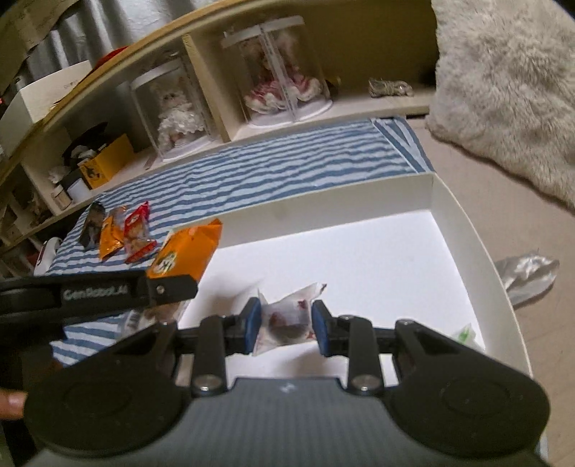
The actual distance between pixel (281, 241) and pixel (454, 131) is close to 13 in.
The image puts pixel (156, 92) at a depth of 19 in.
Pixel (389, 70) lies at roughly 24 in from the camera.
In this image, the depth of pixel (454, 131) is roughly 14 in.
Pixel (283, 364) appears at a camera distance of 9 in.
Of pixel (281, 241) and pixel (220, 174), nearest the camera position is pixel (281, 241).
